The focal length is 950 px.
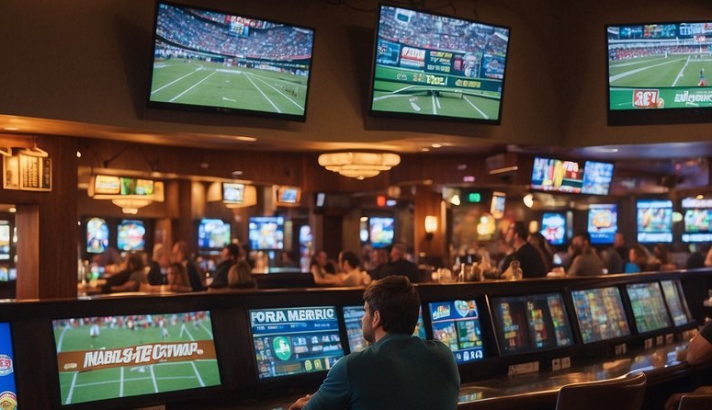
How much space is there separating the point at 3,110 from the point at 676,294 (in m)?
5.07

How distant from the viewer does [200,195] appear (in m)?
16.3

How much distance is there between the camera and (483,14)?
8.92m

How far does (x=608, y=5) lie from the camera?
9.38 m

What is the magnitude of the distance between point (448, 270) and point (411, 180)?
5.81 ft

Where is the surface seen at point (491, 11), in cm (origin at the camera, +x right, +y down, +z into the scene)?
(126, -180, 896)

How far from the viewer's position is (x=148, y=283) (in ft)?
36.3

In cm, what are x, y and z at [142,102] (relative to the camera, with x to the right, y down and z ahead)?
(-159, -76, 715)

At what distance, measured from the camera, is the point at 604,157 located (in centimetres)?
1102

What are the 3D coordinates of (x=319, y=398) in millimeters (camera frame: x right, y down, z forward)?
(-121, 635, 3101)

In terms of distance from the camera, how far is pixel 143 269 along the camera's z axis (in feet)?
37.4

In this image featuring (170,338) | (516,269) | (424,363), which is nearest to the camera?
(424,363)

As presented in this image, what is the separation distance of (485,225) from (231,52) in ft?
37.1

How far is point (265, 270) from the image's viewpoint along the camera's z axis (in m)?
15.1

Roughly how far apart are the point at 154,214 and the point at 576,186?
24.0 feet

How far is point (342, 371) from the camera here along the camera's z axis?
3.09 m

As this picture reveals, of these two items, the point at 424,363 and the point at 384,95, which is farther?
the point at 384,95

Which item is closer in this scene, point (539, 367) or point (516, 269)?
point (539, 367)

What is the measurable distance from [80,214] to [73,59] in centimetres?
949

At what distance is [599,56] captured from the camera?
942cm

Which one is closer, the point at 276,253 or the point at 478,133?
the point at 478,133

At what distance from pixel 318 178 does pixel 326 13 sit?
3.80m

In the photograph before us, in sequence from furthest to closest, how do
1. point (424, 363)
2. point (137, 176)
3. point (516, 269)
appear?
point (137, 176) > point (516, 269) > point (424, 363)
